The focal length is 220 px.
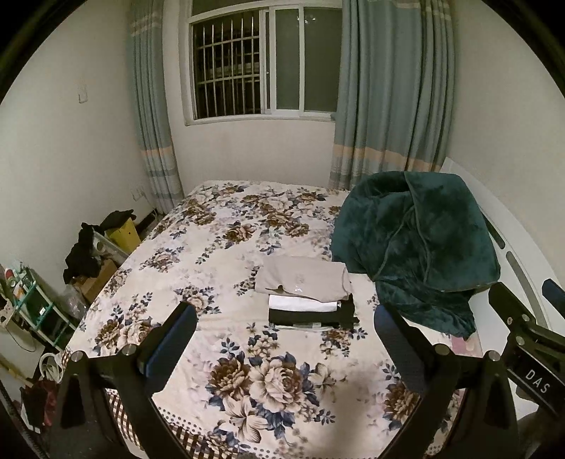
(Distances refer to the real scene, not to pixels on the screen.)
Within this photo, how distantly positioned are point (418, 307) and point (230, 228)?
995mm

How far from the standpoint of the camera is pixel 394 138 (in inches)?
50.52

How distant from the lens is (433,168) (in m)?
1.304

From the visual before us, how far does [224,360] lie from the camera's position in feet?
1.984

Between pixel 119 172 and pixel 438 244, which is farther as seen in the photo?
pixel 119 172

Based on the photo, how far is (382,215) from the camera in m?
0.954

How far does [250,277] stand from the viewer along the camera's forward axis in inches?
35.21

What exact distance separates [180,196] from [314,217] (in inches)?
57.99

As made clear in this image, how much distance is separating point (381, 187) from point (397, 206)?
0.156 meters

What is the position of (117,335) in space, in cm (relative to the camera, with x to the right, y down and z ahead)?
(-65.6, 38.4, 60.4)

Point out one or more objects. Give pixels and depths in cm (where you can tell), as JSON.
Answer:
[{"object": "floral bedspread", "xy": [226, 254], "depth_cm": 100.0}, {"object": "window", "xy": [265, 67]}]

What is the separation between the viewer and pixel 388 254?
86.5cm

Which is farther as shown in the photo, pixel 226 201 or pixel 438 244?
pixel 226 201

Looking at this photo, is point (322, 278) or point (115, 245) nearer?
point (322, 278)

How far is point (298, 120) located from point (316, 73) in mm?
419

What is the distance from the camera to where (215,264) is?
94.6 centimetres

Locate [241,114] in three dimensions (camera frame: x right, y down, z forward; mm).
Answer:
(-372, -1081, 1648)

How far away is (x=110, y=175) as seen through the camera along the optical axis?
4.656 ft
